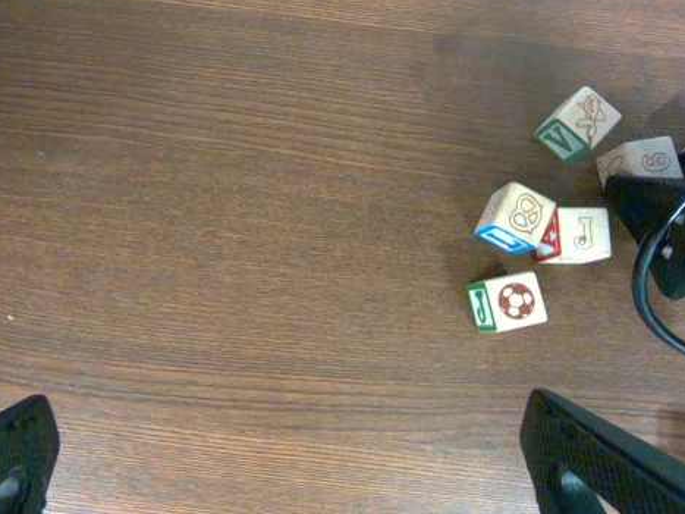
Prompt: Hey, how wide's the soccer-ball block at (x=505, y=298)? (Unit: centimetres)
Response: 3.9

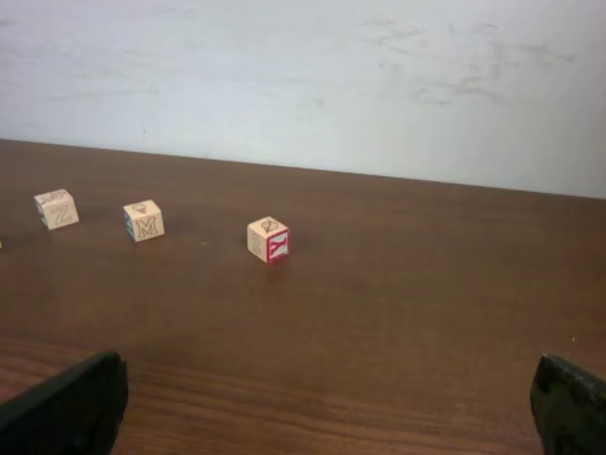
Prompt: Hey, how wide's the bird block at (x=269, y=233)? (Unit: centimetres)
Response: 4.1

